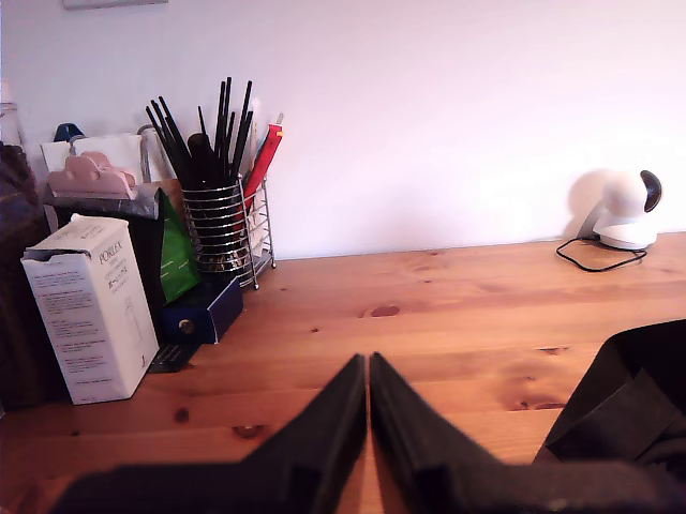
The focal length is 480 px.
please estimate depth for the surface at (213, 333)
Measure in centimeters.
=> It's roughly 55.7 centimeters from the lens.
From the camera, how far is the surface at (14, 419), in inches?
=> It's about 18.3 inches away.
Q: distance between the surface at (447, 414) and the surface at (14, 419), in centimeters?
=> My estimate is 40.8 centimeters.
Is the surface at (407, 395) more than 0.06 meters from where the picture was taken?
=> Yes
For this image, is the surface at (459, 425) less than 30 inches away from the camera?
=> Yes
